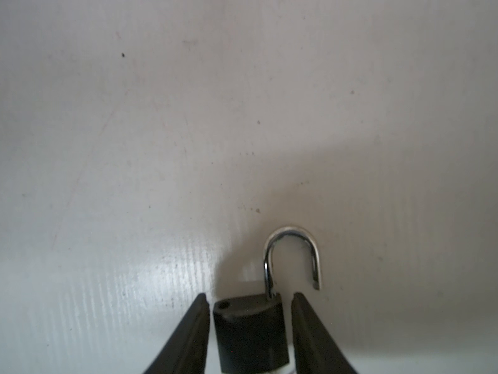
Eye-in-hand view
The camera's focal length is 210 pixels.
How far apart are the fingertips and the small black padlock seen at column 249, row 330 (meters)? Estimated at 0.010 meters.
